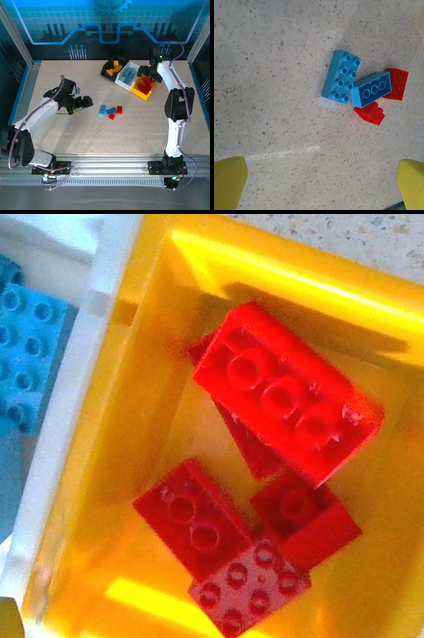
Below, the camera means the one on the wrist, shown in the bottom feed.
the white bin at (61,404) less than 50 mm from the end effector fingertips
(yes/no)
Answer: no
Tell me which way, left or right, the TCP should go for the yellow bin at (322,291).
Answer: right
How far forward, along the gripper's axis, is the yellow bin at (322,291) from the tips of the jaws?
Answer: 2.4 in
